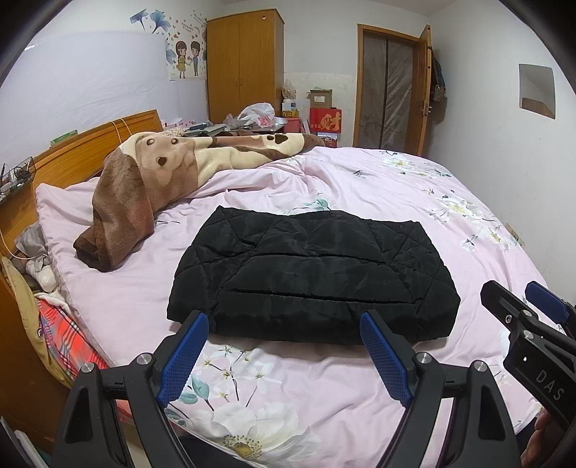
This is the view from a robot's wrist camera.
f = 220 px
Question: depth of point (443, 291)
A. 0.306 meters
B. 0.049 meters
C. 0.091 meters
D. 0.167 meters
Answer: A.

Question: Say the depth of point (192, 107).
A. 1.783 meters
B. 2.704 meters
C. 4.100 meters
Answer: A.

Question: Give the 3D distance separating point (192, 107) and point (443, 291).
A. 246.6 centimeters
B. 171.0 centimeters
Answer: A.

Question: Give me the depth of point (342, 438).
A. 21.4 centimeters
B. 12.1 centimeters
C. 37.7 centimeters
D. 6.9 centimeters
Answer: A.

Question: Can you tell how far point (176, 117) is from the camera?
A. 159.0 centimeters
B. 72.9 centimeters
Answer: A.

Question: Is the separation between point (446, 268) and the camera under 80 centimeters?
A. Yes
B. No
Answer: A.

